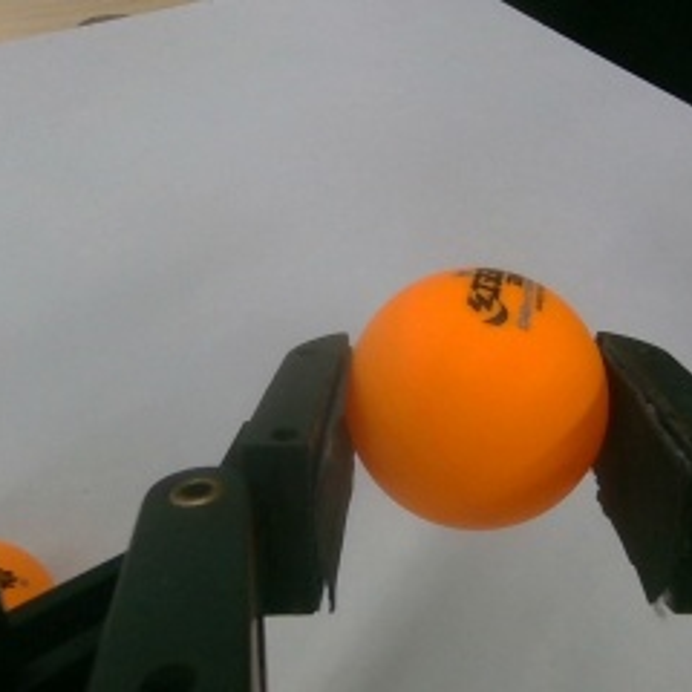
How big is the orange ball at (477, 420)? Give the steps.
True span ≈ 3.2 cm
Edges: (477, 269), (477, 526)
Apparent span = 526 - 269 = 257 px
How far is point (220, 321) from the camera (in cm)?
22.4
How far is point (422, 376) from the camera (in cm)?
7.2
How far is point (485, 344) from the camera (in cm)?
7.1
